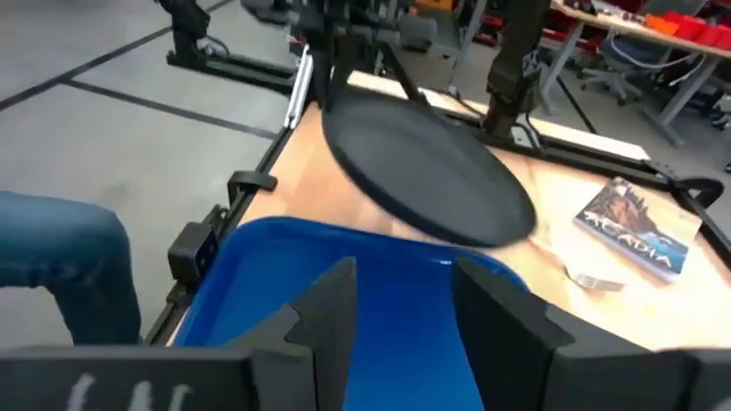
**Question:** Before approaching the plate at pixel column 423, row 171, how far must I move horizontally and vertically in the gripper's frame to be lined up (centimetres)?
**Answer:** Move 4.4 centimetres right and 3.8 centimetres down.

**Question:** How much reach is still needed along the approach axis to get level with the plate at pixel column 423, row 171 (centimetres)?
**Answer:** Looks like 25.6 centimetres.

